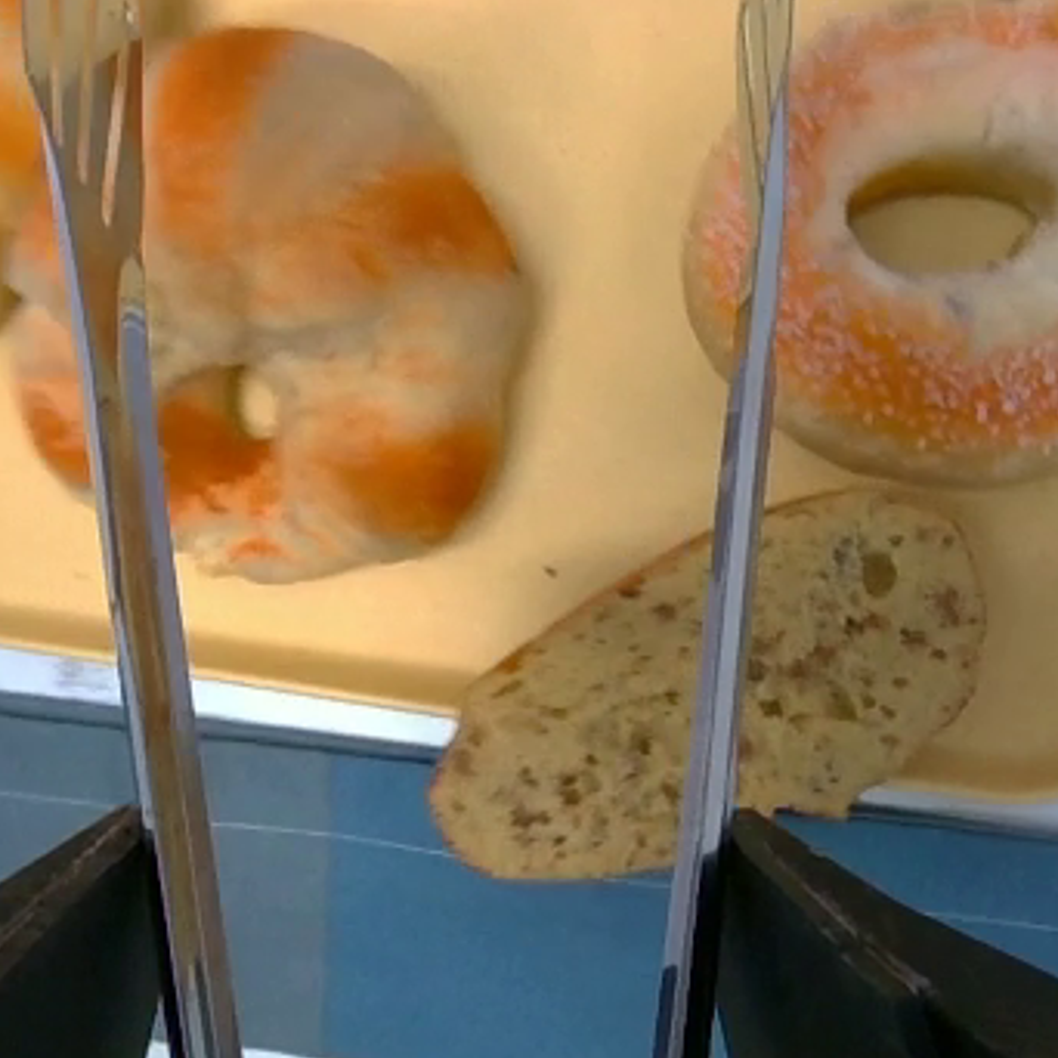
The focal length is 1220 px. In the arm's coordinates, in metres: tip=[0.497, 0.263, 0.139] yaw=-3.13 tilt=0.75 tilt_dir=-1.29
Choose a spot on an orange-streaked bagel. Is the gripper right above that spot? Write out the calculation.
Orange-streaked bagel: pixel (304, 286)
Where the gripper would land: (545, 705)
Offset right in the picture ≈ -0.045 m
Offset up in the picture ≈ 0.078 m
Picture right, in the arm's axes = (cos(yaw), sin(yaw)) = (cos(-3.13), sin(-3.13)) = (-1.000, -0.012)
Picture up, in the arm's axes = (-sin(yaw), cos(yaw)) = (0.012, -1.000)
Move = offset right × picture right + offset up × picture up = -0.045 × (-1.000, -0.012) + 0.078 × (0.012, -1.000) = (0.046, -0.077) m
Target = tip + move = (0.497, 0.263) + (0.046, -0.077) = (0.543, 0.186) m
Length of the move = √(0.046² + (-0.077)²) = 0.090 m
Lined up (within 0.02 m)? 0.090 ≥ 0.02, so no
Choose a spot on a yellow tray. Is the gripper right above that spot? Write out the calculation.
Yellow tray: pixel (598, 286)
Where the gripper would land: (545, 705)
Offset right in the picture ≈ 0.004 m
Offset up in the picture ≈ 0.081 m
Picture right, in the arm's axes = (cos(yaw), sin(yaw)) = (cos(-3.13), sin(-3.13)) = (-1.000, -0.012)
Picture up, in the arm's axes = (-sin(yaw), cos(yaw)) = (0.012, -1.000)
Move = offset right × picture right + offset up × picture up = 0.004 × (-1.000, -0.012) + 0.081 × (0.012, -1.000) = (-0.003, -0.081) m
Target = tip + move = (0.497, 0.263) + (-0.003, -0.081) = (0.494, 0.182) m
Length of the move = √((-0.003)² + (-0.081)²) = 0.081 m
Lined up (within 0.02 m)? 0.081 ≥ 0.02, so no
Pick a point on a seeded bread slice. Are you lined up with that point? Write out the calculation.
Seeded bread slice: pixel (836, 660)
Where the gripper would land: (545, 705)
Offset right in the picture ≈ 0.051 m
Offset up in the picture ≈ 0.008 m
Picture right, in the arm's axes = (cos(yaw), sin(yaw)) = (cos(-3.13), sin(-3.13)) = (-1.000, -0.012)
Picture up, in the arm's axes = (-sin(yaw), cos(yaw)) = (0.012, -1.000)
Move = offset right × picture right + offset up × picture up = 0.051 × (-1.000, -0.012) + 0.008 × (0.012, -1.000) = (-0.051, -0.009) m
Target = tip + move = (0.497, 0.263) + (-0.051, -0.009) = (0.446, 0.254) m
Length of the move = √((-0.051)² + (-0.009)²) = 0.052 m
Lined up (within 0.02 m)? 0.052 ≥ 0.02, so no
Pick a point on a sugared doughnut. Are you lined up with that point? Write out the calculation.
Sugared doughnut: pixel (1000, 224)
Where the gripper would land: (545, 705)
Offset right in the picture ≈ 0.079 m
Offset up in the picture ≈ 0.087 m
Picture right, in the arm's axes = (cos(yaw), sin(yaw)) = (cos(-3.13), sin(-3.13)) = (-1.000, -0.012)
Picture up, in the arm's axes = (-sin(yaw), cos(yaw)) = (0.012, -1.000)
Move = offset right × picture right + offset up × picture up = 0.079 × (-1.000, -0.012) + 0.087 × (0.012, -1.000) = (-0.078, -0.088) m
Target = tip + move = (0.497, 0.263) + (-0.078, -0.088) = (0.419, 0.175) m
Length of the move = √((-0.078)² + (-0.088)²) = 0.118 m
Lined up (within 0.02 m)? 0.118 ≥ 0.02, so no
